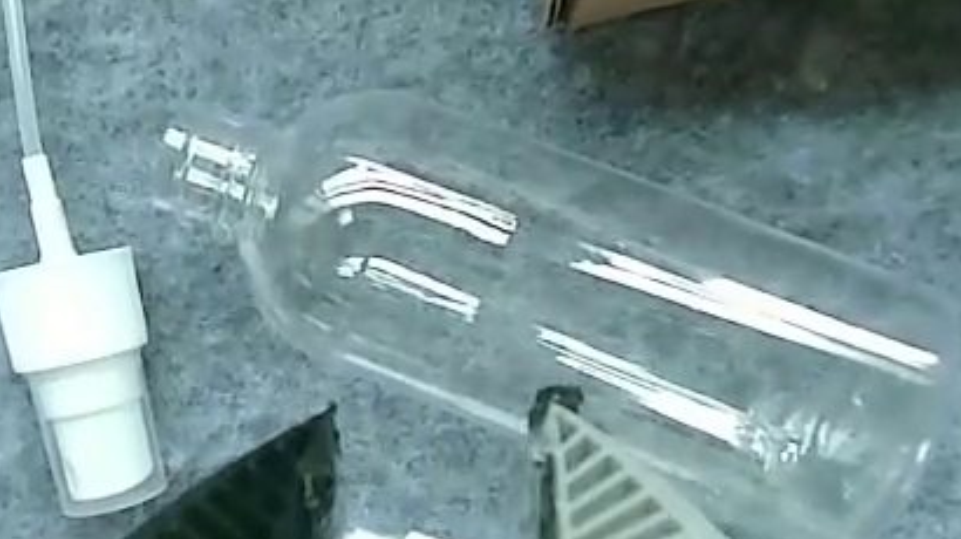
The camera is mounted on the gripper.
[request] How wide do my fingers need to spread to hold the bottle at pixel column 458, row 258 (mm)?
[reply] 46 mm
